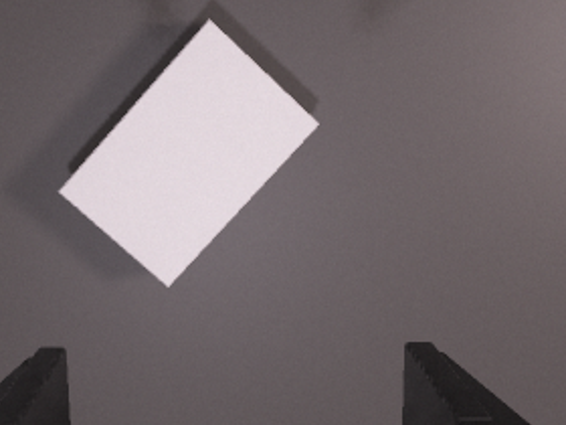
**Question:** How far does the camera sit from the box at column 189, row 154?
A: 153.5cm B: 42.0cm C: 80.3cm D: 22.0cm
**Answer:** B: 42.0cm

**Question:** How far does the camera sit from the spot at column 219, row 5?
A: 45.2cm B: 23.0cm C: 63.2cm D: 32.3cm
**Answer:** A: 45.2cm

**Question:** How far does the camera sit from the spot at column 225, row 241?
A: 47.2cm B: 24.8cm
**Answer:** A: 47.2cm

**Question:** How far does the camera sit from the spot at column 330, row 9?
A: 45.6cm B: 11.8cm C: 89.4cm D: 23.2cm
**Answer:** A: 45.6cm

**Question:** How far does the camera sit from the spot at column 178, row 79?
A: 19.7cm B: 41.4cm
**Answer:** B: 41.4cm

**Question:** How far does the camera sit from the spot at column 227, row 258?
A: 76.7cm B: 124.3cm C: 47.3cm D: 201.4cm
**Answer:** C: 47.3cm

